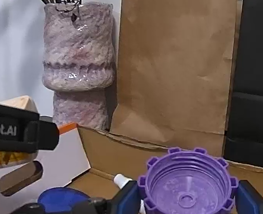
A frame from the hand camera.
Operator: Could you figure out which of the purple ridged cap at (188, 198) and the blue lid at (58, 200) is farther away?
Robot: the blue lid
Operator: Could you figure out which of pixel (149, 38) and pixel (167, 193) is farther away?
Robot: pixel (149, 38)
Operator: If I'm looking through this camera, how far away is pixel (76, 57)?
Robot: 45.9 centimetres
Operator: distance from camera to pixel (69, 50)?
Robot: 45.6 centimetres
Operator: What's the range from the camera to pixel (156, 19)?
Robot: 44.7 centimetres
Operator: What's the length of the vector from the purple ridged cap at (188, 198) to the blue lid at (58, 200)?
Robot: 18.9 centimetres
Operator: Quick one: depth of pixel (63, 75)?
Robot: 46.8 centimetres
